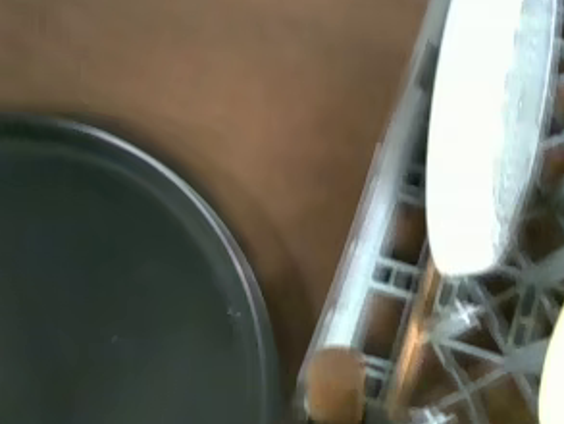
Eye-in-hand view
Verify: the surface at (276,388) has smaller depth from the camera than the surface at (491,224).
No.
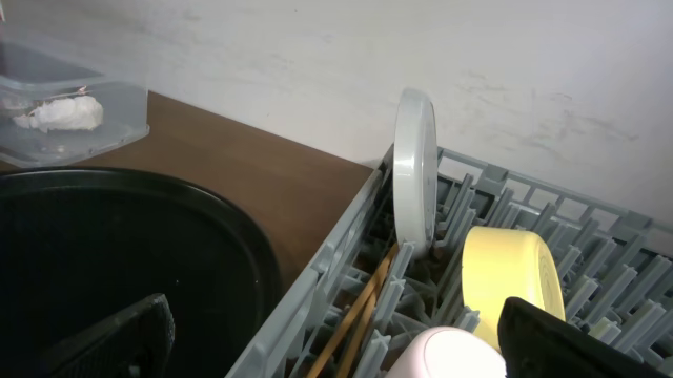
Verify: the surface at (166,223) has smaller depth from the camera than the surface at (405,121).
No.
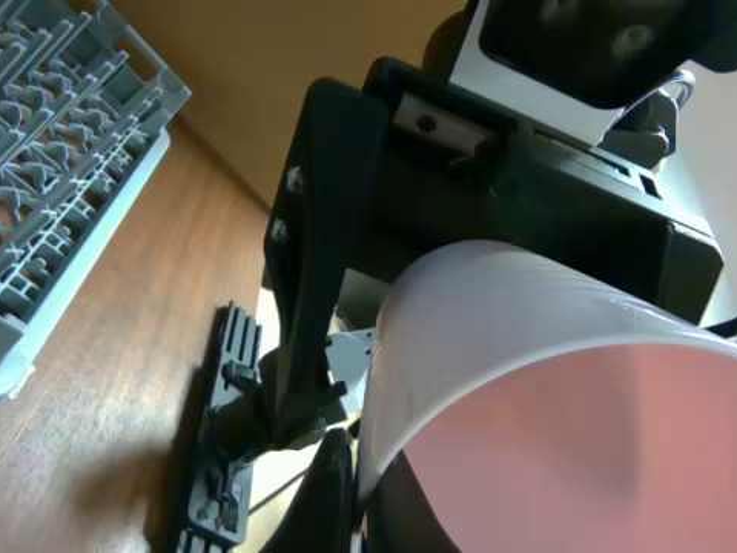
Verify: the surface at (224,277) has smaller depth from the camera than the surface at (654,503).
No.
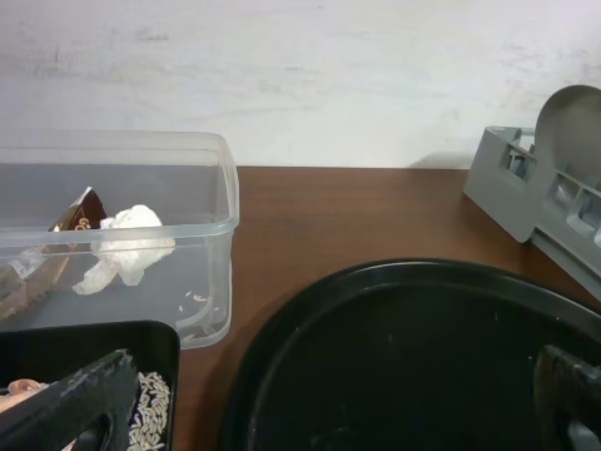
Verify: the surface at (123,48) has smaller depth from the camera than the surface at (561,323).
No.
